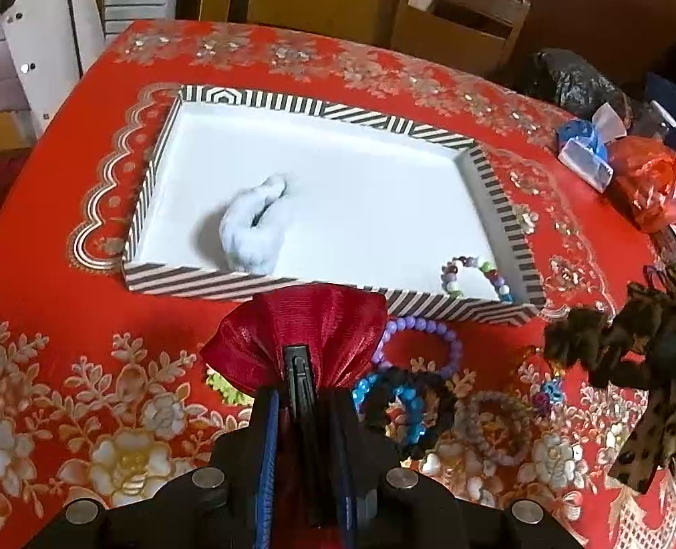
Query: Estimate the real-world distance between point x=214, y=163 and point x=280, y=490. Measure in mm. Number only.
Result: 307
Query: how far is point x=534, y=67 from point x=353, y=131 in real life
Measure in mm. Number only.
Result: 774
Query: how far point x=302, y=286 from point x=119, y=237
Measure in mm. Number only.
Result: 213
